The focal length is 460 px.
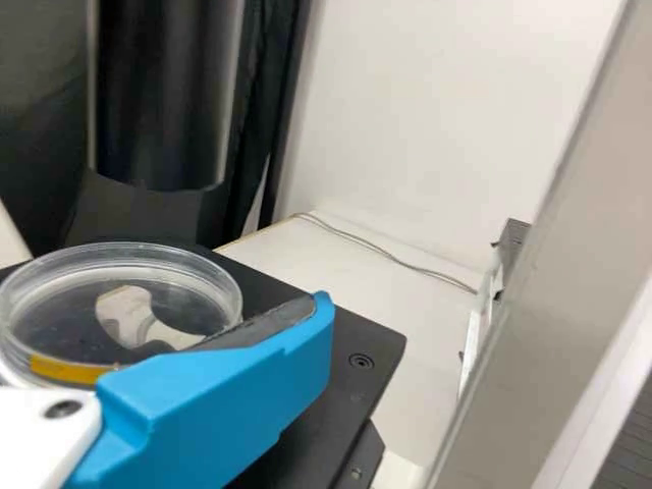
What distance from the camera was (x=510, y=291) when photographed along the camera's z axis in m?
0.130

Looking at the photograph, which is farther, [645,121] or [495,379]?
[495,379]

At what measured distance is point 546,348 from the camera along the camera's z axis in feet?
0.414

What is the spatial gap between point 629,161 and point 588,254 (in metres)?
0.023

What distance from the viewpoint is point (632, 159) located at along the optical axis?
0.336ft

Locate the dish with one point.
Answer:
[122, 256]

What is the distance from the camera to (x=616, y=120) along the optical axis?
0.102 m

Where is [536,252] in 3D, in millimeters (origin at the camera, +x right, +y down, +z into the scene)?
(55, 2, 119)

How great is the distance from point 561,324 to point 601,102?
5.6 cm

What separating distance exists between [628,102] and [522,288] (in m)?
0.051

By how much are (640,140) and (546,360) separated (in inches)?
2.42

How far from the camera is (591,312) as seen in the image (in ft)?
0.385

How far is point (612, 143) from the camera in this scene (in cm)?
10.3

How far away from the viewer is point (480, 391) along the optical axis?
0.461 ft

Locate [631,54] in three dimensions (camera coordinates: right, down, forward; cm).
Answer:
(6.5, -4.0, 9.7)

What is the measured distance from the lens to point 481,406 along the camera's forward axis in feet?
0.466

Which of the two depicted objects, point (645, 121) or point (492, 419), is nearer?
point (645, 121)
